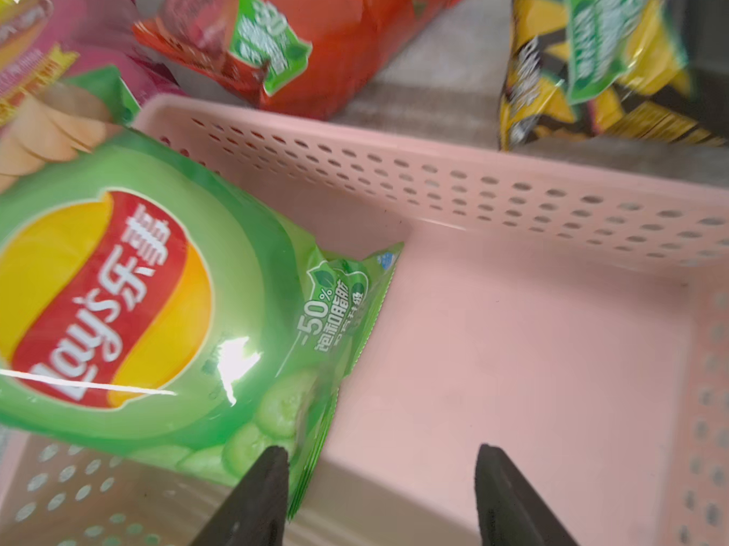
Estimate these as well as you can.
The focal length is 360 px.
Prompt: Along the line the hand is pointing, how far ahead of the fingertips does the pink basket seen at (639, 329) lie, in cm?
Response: 10.3 centimeters

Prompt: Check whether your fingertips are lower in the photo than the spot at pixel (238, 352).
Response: Yes

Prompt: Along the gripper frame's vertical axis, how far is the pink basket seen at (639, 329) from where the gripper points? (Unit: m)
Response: Down by 0.037 meters

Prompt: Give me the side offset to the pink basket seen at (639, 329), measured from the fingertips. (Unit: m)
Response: Right by 0.144 meters

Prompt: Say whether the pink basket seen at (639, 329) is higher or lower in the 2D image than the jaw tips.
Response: Higher

